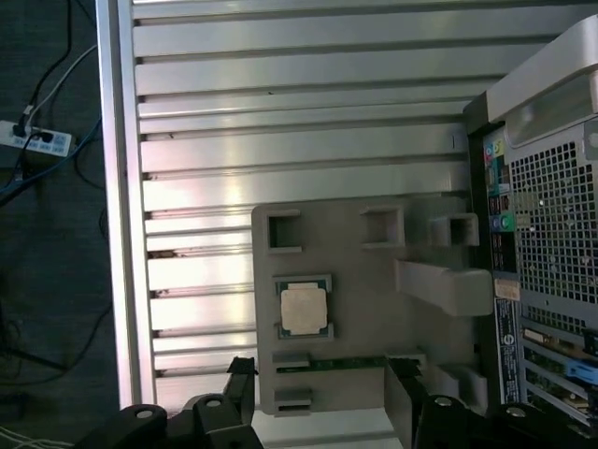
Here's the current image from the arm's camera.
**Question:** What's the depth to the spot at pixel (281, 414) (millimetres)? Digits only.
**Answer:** 342

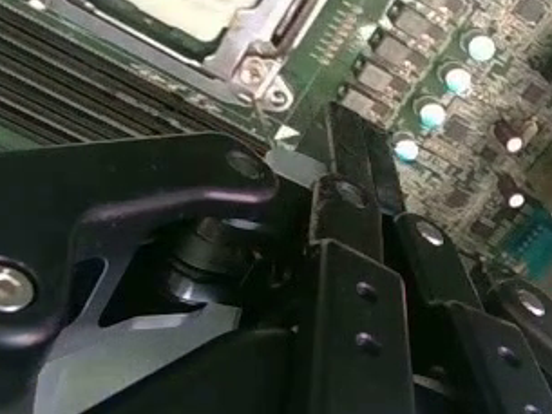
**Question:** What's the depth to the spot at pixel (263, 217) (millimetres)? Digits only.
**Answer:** 111

